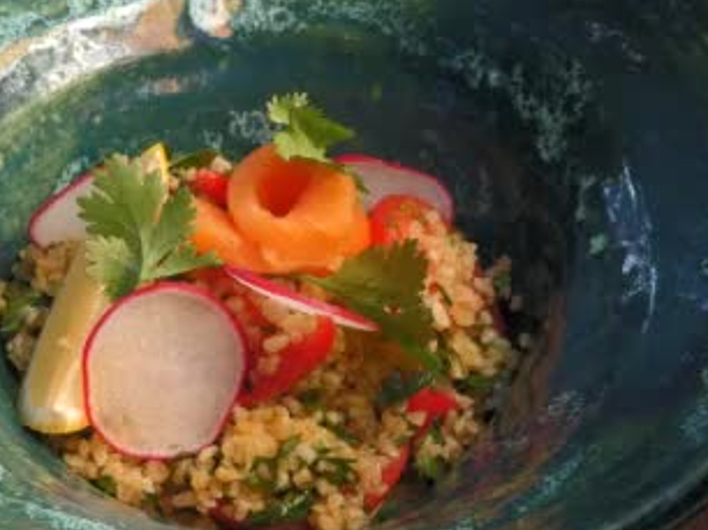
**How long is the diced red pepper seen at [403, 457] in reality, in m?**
Approximately 0.029 m.

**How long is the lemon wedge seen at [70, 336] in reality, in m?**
Approximately 0.064 m.

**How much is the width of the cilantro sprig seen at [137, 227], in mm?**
Approximately 26 mm.

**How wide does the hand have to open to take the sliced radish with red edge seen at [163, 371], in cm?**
Approximately 3.3 cm.

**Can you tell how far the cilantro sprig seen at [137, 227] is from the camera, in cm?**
Approximately 46.7 cm.

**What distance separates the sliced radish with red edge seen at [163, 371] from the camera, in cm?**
Approximately 46.7 cm.

